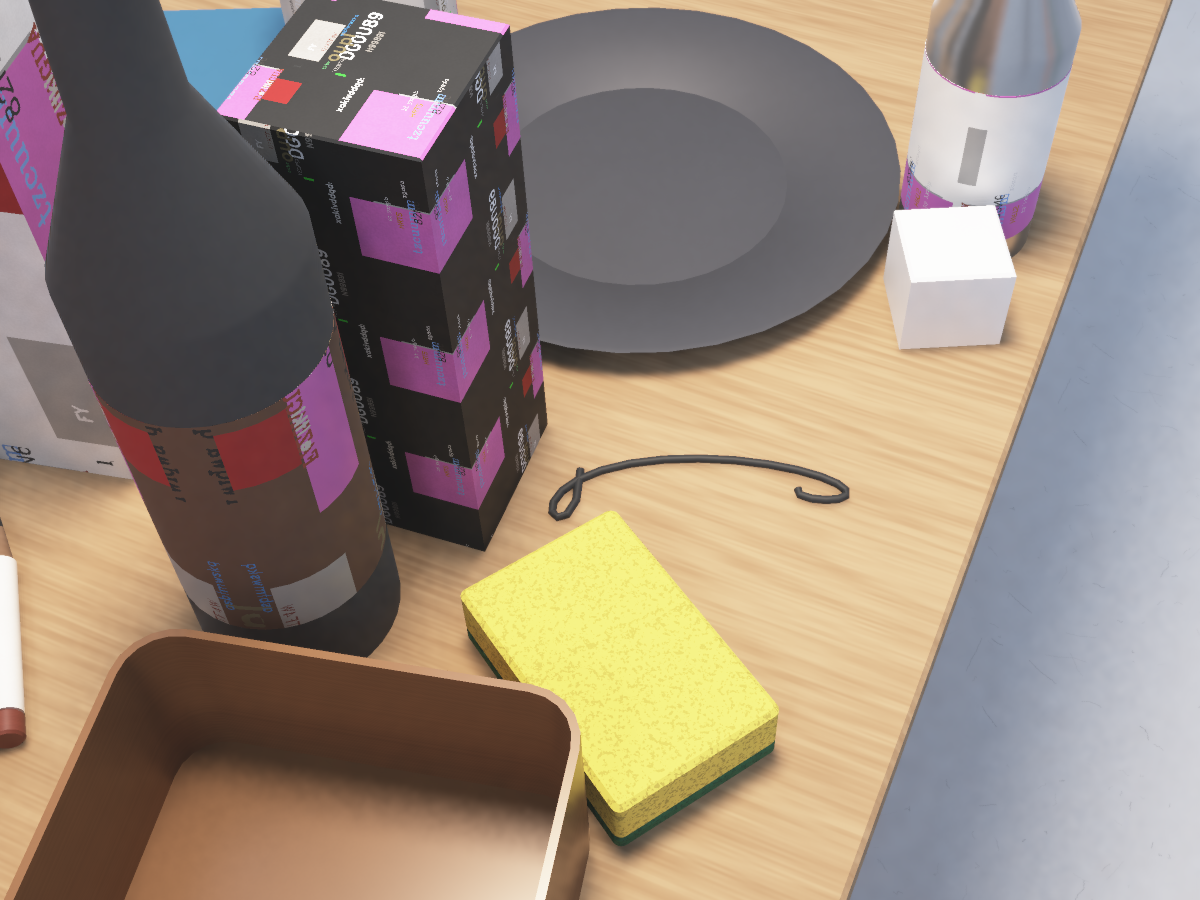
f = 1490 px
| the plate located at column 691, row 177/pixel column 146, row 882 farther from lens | The plate located at column 691, row 177. |
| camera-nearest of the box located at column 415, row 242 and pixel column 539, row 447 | The box located at column 415, row 242. |
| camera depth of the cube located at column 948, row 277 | 610 millimetres. |
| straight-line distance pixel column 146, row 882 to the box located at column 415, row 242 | 234 millimetres. |
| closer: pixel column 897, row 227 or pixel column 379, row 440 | Pixel column 379, row 440. |
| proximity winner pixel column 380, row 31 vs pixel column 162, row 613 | Pixel column 380, row 31. |
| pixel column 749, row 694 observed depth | 508 millimetres. |
